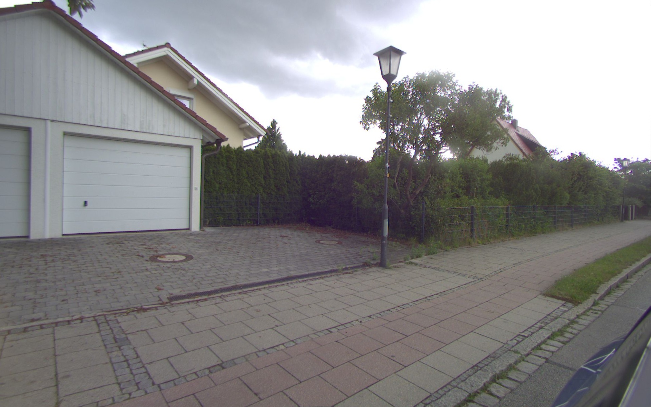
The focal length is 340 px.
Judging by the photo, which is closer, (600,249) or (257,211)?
(600,249)

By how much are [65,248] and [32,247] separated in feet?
1.86

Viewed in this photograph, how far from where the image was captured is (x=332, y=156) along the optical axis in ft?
41.8

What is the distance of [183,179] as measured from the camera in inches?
367

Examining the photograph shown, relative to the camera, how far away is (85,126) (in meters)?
7.73

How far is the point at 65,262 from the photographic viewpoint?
555cm

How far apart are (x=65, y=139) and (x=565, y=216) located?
2091 cm

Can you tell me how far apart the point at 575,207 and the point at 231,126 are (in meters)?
19.0

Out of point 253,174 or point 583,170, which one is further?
point 583,170

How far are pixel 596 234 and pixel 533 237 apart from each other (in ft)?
13.1

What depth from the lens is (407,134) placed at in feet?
25.3

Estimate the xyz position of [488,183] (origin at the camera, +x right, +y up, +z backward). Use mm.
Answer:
(7101, 651, -14266)

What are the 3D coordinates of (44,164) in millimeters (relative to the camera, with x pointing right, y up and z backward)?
(-5973, 734, -7279)

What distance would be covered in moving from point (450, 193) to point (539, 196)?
19.7 ft

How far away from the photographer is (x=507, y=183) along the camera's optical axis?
14.0 m

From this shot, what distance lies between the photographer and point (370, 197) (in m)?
9.71

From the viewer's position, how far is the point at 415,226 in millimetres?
10947

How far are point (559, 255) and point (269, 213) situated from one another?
8800 mm

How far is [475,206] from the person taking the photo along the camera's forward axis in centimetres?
1119

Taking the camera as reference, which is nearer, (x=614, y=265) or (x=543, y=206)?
(x=614, y=265)

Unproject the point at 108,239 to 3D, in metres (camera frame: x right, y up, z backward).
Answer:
(-4.72, -0.86, -7.47)

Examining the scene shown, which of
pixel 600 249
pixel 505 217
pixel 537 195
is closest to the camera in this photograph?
pixel 600 249

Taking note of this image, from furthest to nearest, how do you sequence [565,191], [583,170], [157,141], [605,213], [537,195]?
[605,213] → [583,170] → [565,191] → [537,195] → [157,141]
